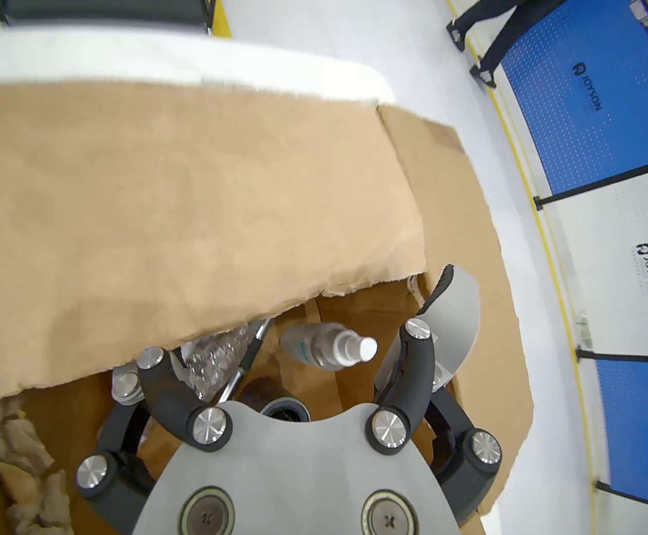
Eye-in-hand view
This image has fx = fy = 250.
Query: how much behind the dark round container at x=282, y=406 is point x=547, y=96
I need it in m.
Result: Point x=547, y=96 sits 1.67 metres further back.
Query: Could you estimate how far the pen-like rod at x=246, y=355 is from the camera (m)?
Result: It's roughly 0.23 metres from the lens.
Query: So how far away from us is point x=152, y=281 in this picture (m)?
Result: Estimated at 0.09 metres.
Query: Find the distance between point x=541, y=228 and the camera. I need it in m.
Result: Point x=541, y=228 sits about 2.08 metres away.
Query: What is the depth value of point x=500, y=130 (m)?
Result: It's roughly 2.00 metres from the lens.
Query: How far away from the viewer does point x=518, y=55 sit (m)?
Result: It's 1.92 metres away.
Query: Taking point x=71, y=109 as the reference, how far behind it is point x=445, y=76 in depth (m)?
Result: Point x=445, y=76 is 1.67 metres farther back.
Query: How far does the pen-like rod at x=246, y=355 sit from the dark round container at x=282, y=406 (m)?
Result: The distance is about 0.06 metres.
